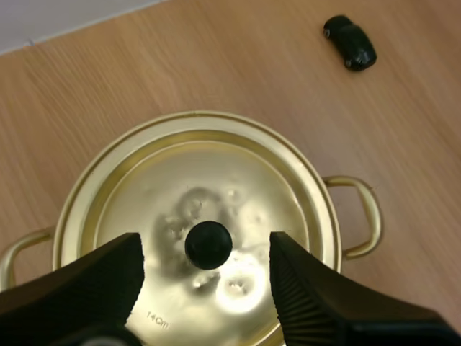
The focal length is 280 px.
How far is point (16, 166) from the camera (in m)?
0.230
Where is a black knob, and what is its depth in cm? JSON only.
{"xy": [209, 241], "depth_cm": 15.3}
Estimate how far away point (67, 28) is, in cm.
25.9
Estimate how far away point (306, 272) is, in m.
0.077
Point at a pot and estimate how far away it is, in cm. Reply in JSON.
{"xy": [184, 169], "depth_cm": 17.9}
